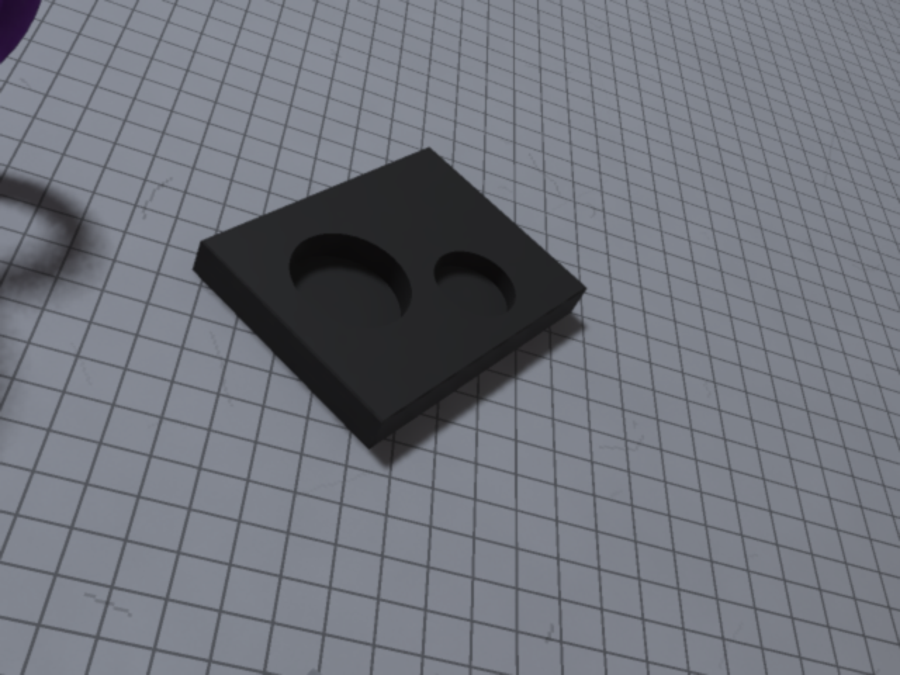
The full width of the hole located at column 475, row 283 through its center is 25 mm.
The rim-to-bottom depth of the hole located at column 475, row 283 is 6 mm.
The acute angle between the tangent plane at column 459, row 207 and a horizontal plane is 0°.
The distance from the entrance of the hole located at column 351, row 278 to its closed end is 9 mm.
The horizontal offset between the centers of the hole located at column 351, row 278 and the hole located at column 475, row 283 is 38 mm.
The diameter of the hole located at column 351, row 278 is 34 mm.
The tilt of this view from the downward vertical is 47°.
